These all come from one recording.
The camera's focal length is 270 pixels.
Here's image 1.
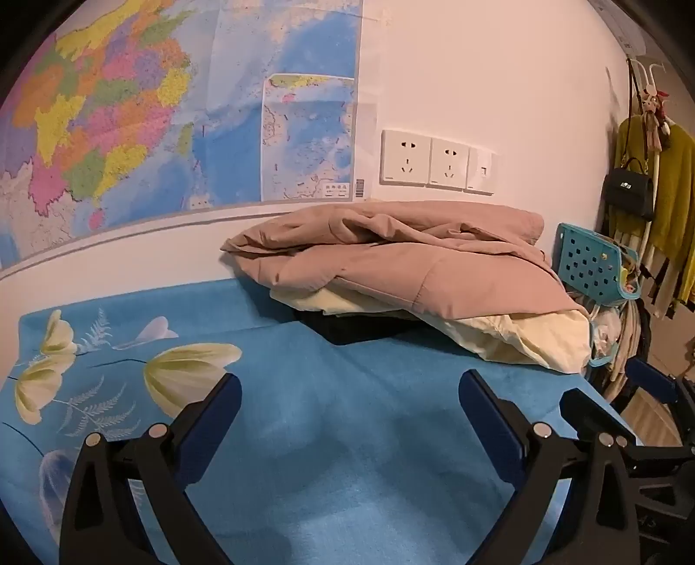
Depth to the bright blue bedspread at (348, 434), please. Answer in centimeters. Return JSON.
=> {"answer_cm": 22.5}
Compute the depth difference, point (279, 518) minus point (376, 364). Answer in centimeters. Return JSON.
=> {"answer_cm": -15.9}
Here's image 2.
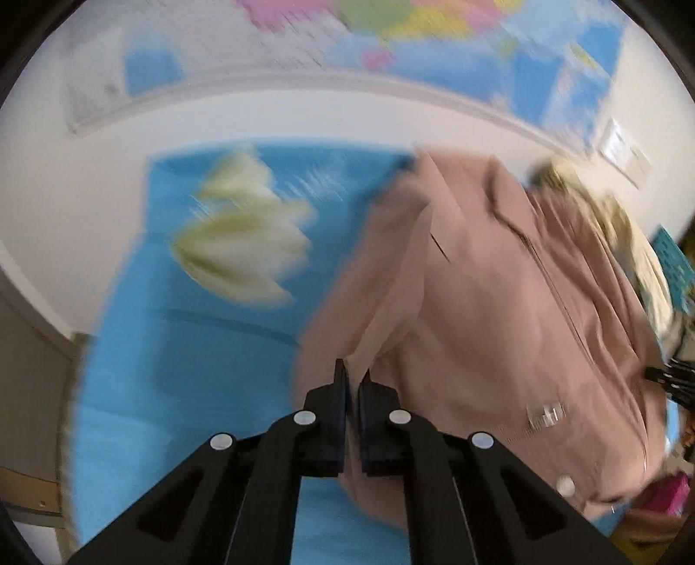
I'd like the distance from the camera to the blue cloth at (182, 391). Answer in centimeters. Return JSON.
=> {"answer_cm": 16.1}
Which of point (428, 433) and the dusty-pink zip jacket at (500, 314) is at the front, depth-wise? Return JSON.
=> {"answer": "point (428, 433)"}
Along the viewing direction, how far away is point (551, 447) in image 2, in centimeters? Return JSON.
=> {"answer_cm": 14.5}
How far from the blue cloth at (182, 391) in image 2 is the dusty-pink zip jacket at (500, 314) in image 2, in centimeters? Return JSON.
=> {"answer_cm": 27.1}
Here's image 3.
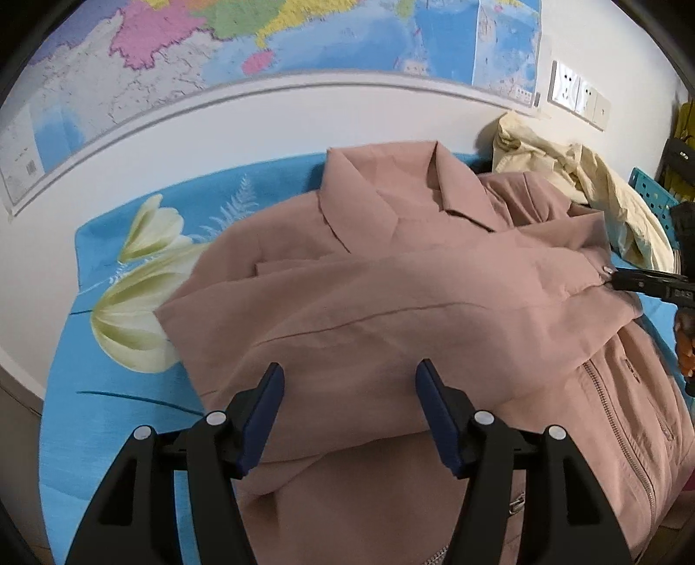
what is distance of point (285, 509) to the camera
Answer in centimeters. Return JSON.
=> {"answer_cm": 10.4}
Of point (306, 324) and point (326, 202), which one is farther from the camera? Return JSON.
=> {"answer": "point (326, 202)"}
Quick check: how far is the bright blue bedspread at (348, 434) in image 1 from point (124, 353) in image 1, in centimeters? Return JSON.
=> {"answer_cm": 31.9}
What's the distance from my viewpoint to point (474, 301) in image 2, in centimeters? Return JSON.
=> {"answer_cm": 22.7}
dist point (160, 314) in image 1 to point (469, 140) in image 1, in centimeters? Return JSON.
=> {"answer_cm": 61.5}
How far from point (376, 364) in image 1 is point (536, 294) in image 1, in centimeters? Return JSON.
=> {"answer_cm": 21.7}
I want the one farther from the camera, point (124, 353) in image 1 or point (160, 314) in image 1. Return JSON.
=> {"answer": "point (160, 314) in image 1"}
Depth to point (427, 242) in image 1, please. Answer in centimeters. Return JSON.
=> {"answer_cm": 29.4}
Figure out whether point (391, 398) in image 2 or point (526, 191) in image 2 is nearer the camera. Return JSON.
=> {"answer": "point (391, 398) in image 2"}
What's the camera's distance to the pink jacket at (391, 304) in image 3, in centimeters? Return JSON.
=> {"answer_cm": 14.0}
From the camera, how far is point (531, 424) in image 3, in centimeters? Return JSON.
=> {"answer_cm": 13.0}
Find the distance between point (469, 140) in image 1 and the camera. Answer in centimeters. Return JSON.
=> {"answer_cm": 39.6}
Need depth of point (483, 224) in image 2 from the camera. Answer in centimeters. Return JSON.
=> {"answer_cm": 30.8}
